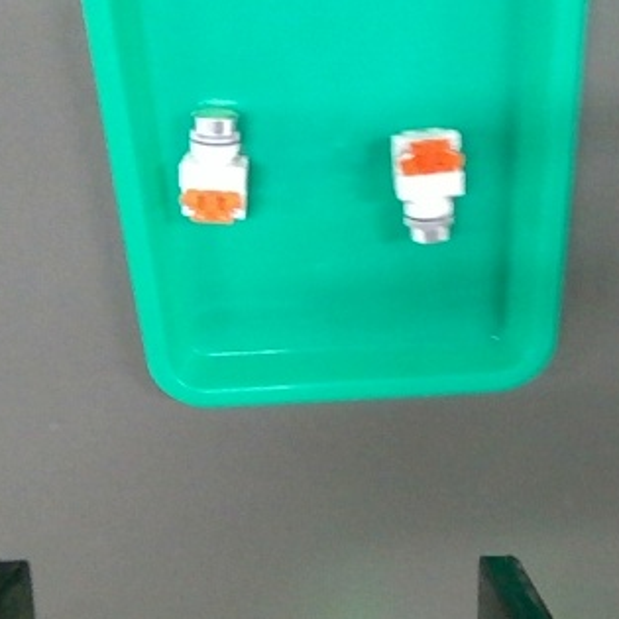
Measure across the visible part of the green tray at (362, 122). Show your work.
Physical size ≈ 26.4 cm
Opposite edges: (105, 122), (576, 122)
Size in pixels = 576 − 105 = 471 px
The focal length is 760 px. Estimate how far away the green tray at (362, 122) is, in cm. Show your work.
Depth = focal length × physical size ÷ size in pixels = 760 × 26.4 ÷ 471 = 42.6 cm
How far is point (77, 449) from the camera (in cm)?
56.1
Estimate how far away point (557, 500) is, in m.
0.581
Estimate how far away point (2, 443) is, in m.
0.558
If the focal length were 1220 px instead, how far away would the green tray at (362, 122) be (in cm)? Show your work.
Depth = focal length × physical size ÷ size in pixels = 1220 × 26.4 ÷ 471 = 68.4 cm
